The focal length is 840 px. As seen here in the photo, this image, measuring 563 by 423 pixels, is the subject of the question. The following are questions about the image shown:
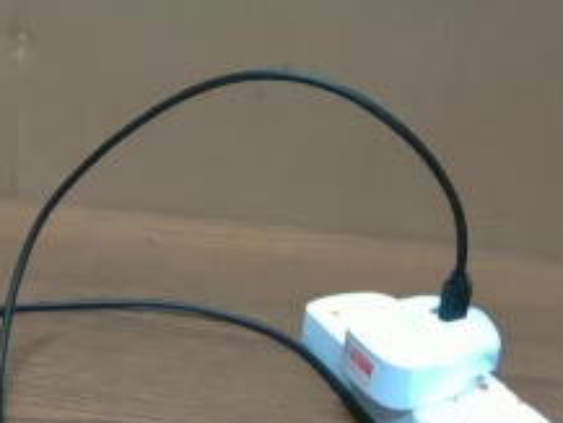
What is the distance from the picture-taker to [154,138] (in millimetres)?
617

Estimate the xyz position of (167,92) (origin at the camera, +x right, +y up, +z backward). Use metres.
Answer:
(-0.084, 0.086, -0.605)

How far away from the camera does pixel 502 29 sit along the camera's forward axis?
59.3cm

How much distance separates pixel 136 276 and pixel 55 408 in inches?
5.85

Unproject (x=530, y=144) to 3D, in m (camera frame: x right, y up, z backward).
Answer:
(0.168, 0.046, -0.622)

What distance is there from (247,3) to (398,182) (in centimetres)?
16.8

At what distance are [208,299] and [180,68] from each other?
0.176m

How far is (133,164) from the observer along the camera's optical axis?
624mm

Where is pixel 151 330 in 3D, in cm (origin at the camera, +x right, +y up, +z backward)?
(-7.6, -6.9, -48.0)

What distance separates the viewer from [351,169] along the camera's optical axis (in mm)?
628

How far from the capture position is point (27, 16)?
1.913 feet

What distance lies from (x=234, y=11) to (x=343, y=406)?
28.5 centimetres

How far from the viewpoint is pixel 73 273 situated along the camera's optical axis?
530 millimetres

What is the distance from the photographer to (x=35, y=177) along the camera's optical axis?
0.627m

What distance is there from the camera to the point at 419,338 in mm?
405

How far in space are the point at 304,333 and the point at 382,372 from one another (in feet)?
0.285

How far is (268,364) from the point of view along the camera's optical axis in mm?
466
